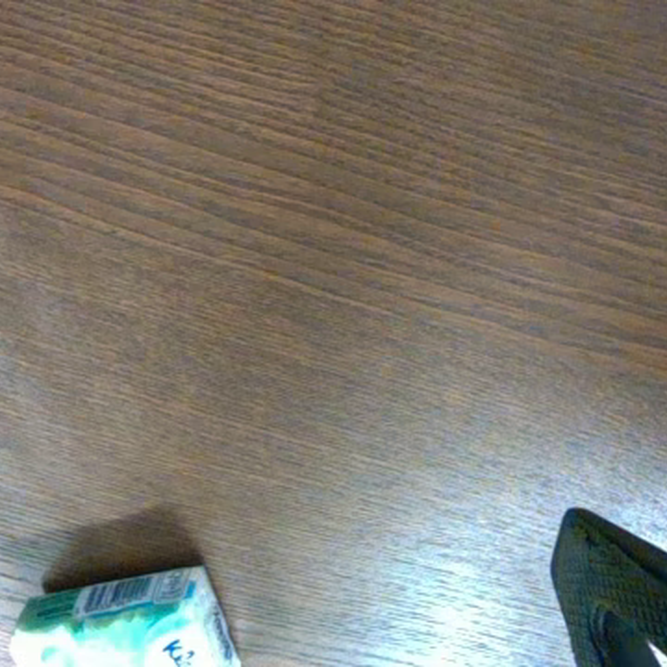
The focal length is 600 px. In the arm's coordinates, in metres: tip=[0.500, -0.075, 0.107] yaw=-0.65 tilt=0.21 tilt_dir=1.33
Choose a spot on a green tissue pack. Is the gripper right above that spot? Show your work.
Green tissue pack: pixel (141, 621)
Spot straight below the gripper: (289, 347)
Offset right in the picture ≈ -0.049 m
Offset up in the picture ≈ -0.095 m
Picture right, in the arm's axes = (cos(yaw), sin(yaw)) = (cos(-0.65), sin(-0.65)) = (0.796, -0.605)
Picture up, in the arm's axes = (-sin(yaw), cos(yaw)) = (0.605, 0.796)
Move = offset right × picture right + offset up × picture up = -0.049 × (0.796, -0.605) + (-0.095) × (0.605, 0.796) = (-0.096, -0.046) m
Target = tip + move = (0.500, -0.075) + (-0.096, -0.046) = (0.404, -0.121) m
Length of the move = √((-0.096)² + (-0.046)²) = 0.106 m
Lined up (within 0.02 m)? 0.106 ≥ 0.02, so no
